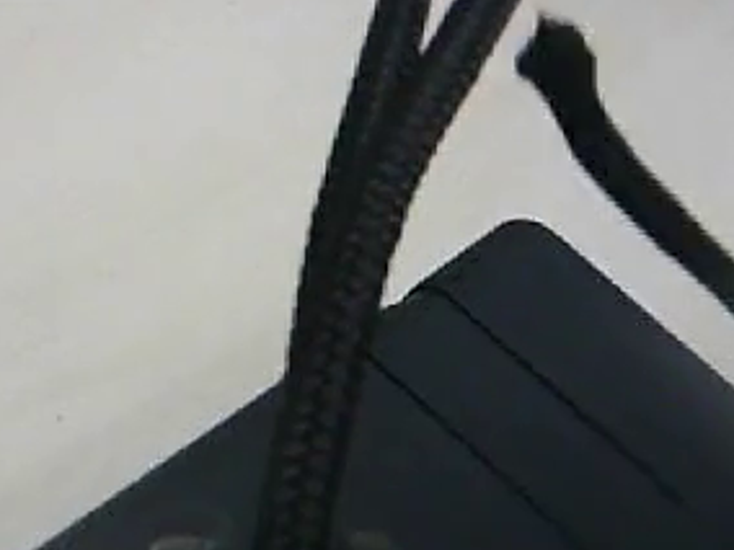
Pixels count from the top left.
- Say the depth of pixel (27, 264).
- 359mm
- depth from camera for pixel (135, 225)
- 393mm
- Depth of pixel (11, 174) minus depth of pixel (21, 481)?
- 85mm
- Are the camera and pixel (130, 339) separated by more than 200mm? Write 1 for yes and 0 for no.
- 1
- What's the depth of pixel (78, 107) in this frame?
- 428mm
